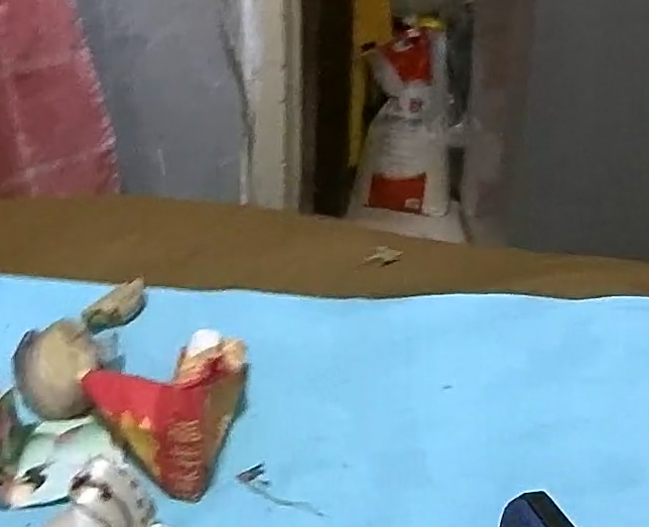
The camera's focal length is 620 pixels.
Q: Depth of the point at (371, 64) from the viewer? Report lengths in millimeters.
A: Approximately 1509 mm
Q: Depth of the point at (543, 398) from the viewer? Report lengths in millimeters.
A: Approximately 183 mm
Q: Depth of the point at (67, 217) from the viewer? Report lengths in millimeters.
A: Approximately 304 mm
